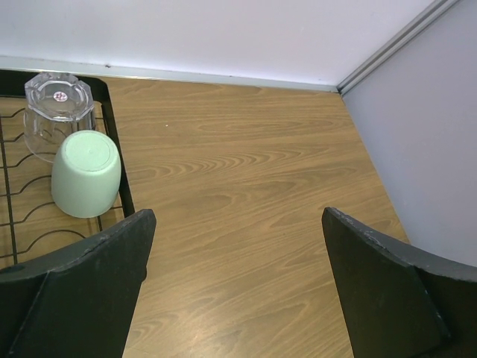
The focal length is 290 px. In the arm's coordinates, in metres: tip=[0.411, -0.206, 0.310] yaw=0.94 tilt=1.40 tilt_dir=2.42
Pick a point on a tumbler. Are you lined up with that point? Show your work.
Tumbler: at (86, 173)
Going straight down, the gripper lands at: (133, 291)
Error right in the picture ≈ -0.083 m
Error up in the picture ≈ 0.090 m
Picture right, in the arm's axes = (cos(yaw), sin(yaw)) = (cos(0.94), sin(0.94)) = (0.590, 0.808)
Picture up, in the arm's axes = (-sin(yaw), cos(yaw)) = (-0.808, 0.590)
Move = error right · picture right + error up · picture up = -0.083 · (0.590, 0.808) + 0.090 · (-0.808, 0.590) = (-0.122, -0.014) m
New position = tip + move = (0.411, -0.206) + (-0.122, -0.014) = (0.289, -0.220) m
Length of the move = √((-0.122)² + (-0.014)²) = 0.123 m
Lined up (within 0.02 m)? 0.123 ≥ 0.02, so no
